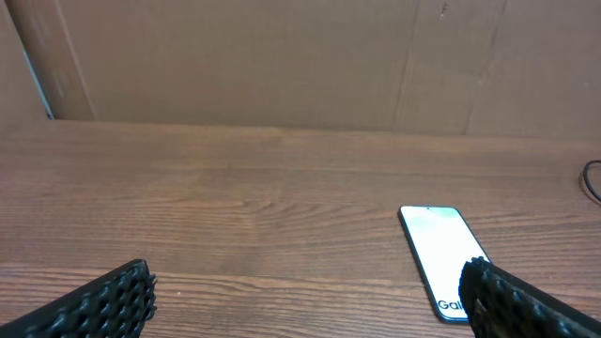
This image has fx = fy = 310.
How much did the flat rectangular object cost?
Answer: The photo can't tell.
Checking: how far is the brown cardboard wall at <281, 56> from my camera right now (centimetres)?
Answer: 56.4 centimeters
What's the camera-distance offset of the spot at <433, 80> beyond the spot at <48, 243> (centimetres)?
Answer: 23.8 centimeters
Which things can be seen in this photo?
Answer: A wooden surface, a brown wall behind it, a flat white rectangular object with dark edges, part of a dark cable, and two black gripper fingers.
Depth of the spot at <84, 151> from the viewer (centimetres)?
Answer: 51.3 centimeters
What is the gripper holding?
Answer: Nothing; its fingers are apart.
